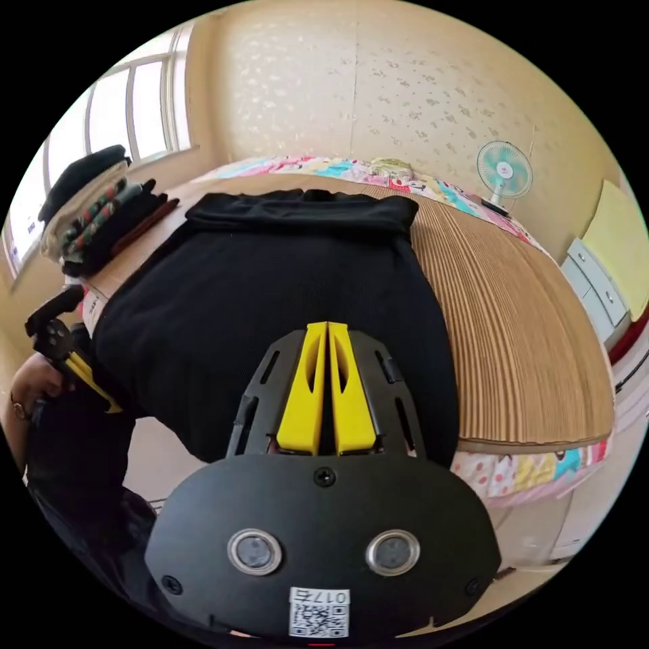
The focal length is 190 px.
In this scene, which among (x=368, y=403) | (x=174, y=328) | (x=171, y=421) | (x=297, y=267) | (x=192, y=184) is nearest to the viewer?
(x=368, y=403)

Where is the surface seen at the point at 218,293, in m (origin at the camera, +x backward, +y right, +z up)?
(-0.221, -0.138, 0.051)

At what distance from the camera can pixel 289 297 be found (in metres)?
0.217

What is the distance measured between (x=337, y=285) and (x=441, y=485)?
0.220 meters

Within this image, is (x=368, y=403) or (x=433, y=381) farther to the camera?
(x=433, y=381)

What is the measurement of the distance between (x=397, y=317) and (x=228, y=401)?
0.192m

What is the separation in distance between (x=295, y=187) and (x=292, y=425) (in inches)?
28.91

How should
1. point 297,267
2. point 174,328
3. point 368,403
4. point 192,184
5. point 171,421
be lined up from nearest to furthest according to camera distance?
1. point 368,403
2. point 171,421
3. point 174,328
4. point 297,267
5. point 192,184

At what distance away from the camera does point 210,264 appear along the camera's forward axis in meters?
0.260

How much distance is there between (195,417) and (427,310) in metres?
0.266

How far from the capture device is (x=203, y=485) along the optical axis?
0.038 m

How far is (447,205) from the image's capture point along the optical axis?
60.1 centimetres

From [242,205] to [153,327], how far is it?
33.7 centimetres

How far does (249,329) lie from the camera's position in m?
0.189

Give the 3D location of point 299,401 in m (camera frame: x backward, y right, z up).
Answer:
(-0.073, -0.010, -0.028)

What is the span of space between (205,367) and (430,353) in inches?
8.82

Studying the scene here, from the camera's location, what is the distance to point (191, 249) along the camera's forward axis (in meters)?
0.292

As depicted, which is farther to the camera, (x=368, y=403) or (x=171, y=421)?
(x=171, y=421)

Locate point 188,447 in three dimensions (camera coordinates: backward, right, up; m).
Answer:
(-0.125, -0.122, -0.103)

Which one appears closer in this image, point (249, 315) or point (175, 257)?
point (249, 315)

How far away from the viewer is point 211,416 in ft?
0.458

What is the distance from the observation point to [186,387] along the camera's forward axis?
0.496 ft

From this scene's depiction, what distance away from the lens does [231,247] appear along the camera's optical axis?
0.946 feet
